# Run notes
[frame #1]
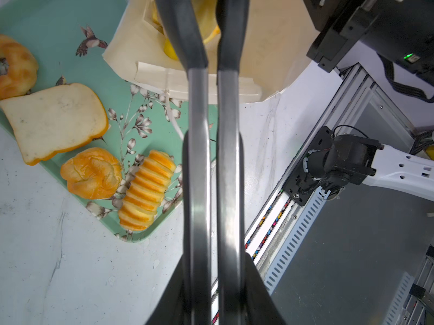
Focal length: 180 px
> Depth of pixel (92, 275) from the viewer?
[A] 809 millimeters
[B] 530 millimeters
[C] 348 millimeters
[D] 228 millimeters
C
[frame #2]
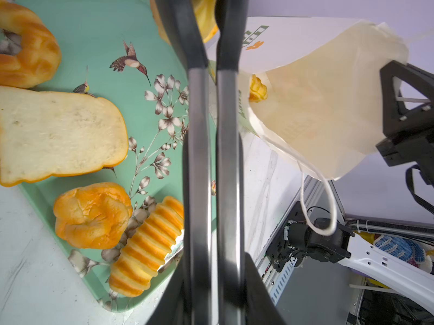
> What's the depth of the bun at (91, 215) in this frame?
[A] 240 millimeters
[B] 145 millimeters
A
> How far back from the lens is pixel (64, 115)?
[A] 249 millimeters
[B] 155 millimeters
A
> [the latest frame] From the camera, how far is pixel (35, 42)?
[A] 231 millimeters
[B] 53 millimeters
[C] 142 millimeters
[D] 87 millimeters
A
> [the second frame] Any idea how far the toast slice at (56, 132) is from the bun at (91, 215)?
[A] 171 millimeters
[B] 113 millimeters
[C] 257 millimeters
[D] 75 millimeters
B
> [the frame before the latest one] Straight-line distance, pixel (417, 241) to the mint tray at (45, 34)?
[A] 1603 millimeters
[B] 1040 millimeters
B
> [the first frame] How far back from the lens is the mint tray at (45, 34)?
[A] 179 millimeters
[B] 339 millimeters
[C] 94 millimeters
B
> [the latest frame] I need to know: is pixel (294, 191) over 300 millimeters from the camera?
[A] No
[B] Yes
B
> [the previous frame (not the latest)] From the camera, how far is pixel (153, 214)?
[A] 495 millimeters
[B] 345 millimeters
B
